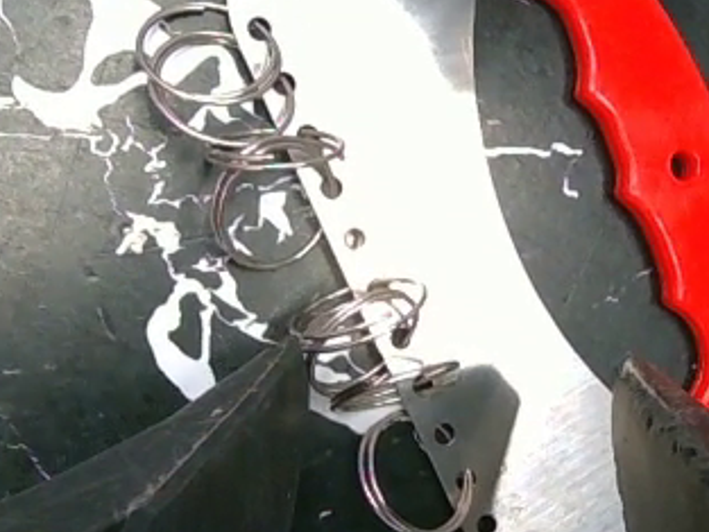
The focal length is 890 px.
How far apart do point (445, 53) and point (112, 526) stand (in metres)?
0.115

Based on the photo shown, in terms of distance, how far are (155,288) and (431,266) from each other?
0.049 metres

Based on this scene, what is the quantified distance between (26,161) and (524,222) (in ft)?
0.294

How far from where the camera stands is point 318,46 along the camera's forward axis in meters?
0.162

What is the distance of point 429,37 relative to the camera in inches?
6.63

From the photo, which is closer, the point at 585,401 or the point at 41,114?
the point at 41,114

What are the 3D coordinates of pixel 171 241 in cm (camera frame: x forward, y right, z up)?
(15.6, -3.1, 0.4)

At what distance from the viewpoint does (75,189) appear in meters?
0.153

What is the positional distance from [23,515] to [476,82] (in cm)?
11.7

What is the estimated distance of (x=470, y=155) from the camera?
0.170 meters

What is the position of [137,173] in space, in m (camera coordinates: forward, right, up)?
(0.155, -0.036, 0.016)

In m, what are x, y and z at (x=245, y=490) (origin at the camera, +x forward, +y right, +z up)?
(0.112, -0.013, -0.028)

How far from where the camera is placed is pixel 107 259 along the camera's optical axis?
0.154 meters

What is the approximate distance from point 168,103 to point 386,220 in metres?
0.043

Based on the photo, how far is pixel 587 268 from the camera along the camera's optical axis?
0.581 ft

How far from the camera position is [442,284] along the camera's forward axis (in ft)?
0.549

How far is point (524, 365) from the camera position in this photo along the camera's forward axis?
17.1 centimetres

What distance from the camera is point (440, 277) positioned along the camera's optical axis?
16.7cm

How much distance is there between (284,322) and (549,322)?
0.052 metres

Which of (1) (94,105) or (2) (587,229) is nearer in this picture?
(1) (94,105)
